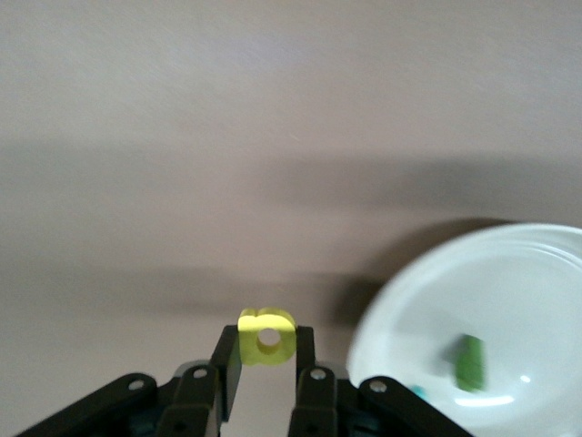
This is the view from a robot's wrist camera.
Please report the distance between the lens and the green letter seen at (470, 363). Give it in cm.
22.9 centimeters.
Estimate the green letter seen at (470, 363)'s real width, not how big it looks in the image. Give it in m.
0.017 meters.
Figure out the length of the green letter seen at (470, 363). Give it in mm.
34 millimeters.
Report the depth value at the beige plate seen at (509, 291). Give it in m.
0.222 meters.
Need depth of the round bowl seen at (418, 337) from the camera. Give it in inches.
9.2 inches.
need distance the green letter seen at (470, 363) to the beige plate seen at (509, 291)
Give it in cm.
5.4 centimeters.
